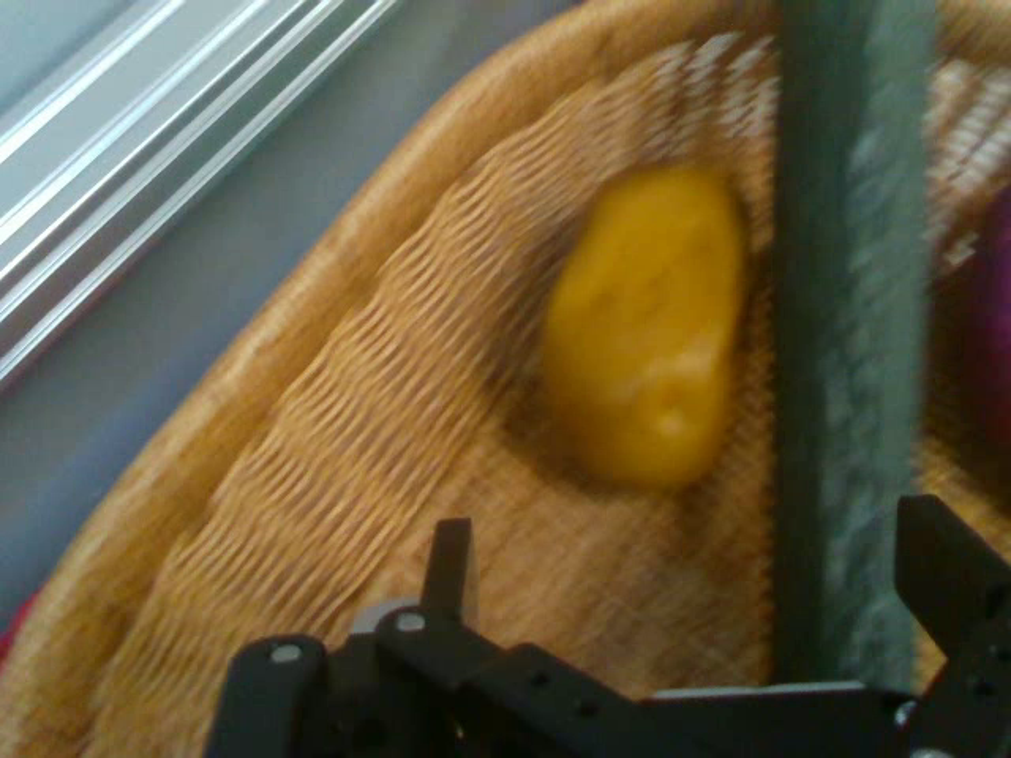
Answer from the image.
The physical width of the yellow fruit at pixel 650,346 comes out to 5.0 centimetres.
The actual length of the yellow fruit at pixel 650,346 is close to 8.9 centimetres.
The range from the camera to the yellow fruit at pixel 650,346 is 23.9 centimetres.
